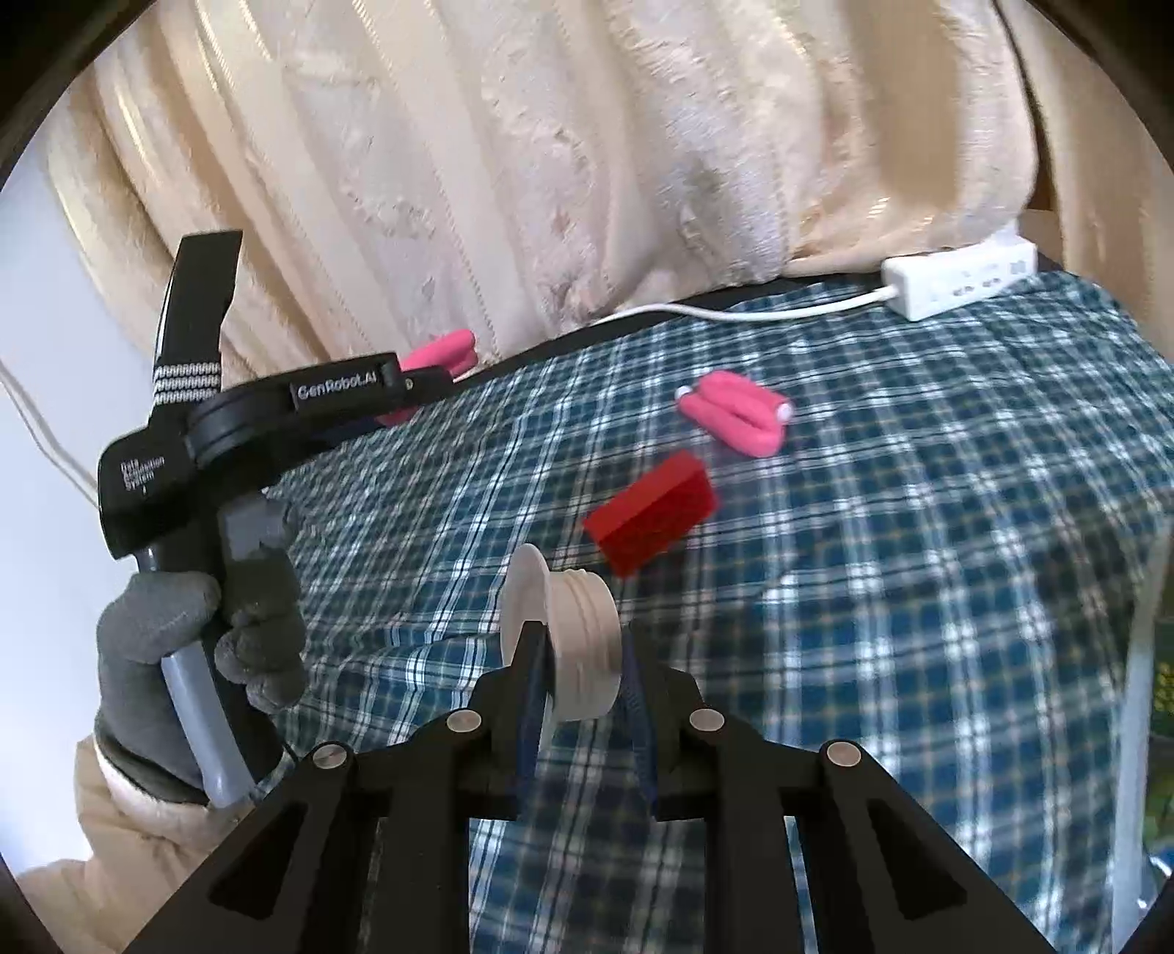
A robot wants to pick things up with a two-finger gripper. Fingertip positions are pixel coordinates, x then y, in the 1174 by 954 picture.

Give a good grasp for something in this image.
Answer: [[586, 574], [732, 481]]

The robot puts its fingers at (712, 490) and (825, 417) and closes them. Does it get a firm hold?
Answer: No

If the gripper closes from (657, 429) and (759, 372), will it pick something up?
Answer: Yes

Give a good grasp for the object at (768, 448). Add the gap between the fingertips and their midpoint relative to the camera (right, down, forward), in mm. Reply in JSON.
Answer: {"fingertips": [[694, 443], [773, 388]], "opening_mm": 67, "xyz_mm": [89, -62, 262]}

